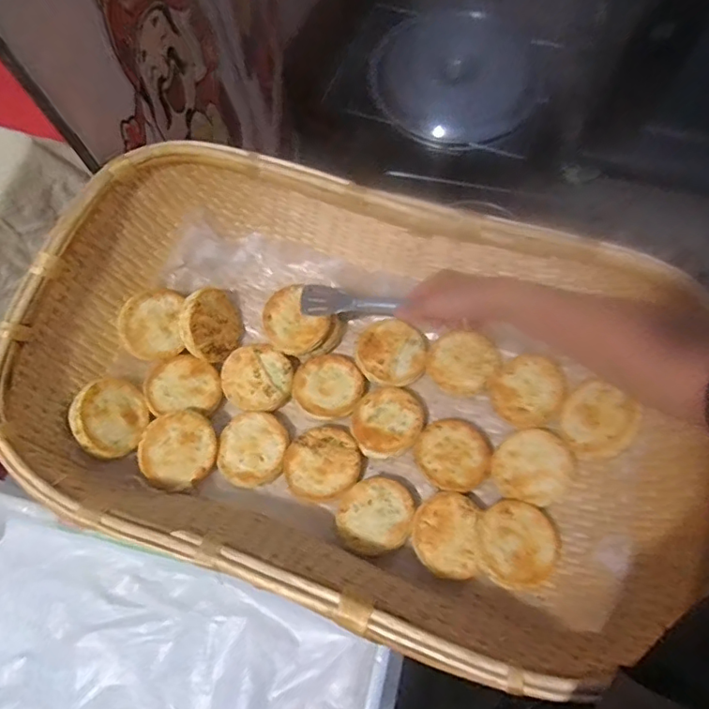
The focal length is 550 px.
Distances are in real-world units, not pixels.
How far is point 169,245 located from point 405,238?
1.106ft

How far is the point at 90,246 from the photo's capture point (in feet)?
2.337

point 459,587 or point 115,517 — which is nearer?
point 115,517

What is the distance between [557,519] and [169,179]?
0.677 m

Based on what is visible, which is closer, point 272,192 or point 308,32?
point 272,192

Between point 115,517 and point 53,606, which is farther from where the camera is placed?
point 53,606

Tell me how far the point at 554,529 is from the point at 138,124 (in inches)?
30.28

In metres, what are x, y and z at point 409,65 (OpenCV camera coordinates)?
(0.159, -0.836, 1.570)

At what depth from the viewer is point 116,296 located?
75.5 cm

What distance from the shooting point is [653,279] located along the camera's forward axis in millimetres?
640

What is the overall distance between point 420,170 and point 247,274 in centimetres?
148.2

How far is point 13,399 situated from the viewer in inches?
24.91

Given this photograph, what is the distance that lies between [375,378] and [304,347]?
0.109m

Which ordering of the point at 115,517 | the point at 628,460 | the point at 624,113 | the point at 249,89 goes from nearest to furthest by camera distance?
the point at 115,517
the point at 628,460
the point at 249,89
the point at 624,113

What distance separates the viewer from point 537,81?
168.1 centimetres

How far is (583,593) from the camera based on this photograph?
614mm

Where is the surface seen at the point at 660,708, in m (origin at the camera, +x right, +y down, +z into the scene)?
(0.164, 0.189, 0.296)

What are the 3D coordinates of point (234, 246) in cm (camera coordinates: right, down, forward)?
(-18.0, -16.4, 83.3)

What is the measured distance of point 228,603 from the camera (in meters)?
0.702

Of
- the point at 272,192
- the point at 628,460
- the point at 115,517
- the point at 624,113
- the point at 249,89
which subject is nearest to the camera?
the point at 115,517

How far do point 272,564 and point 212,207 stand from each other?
50.1 centimetres

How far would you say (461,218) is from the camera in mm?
691

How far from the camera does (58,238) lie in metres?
0.650
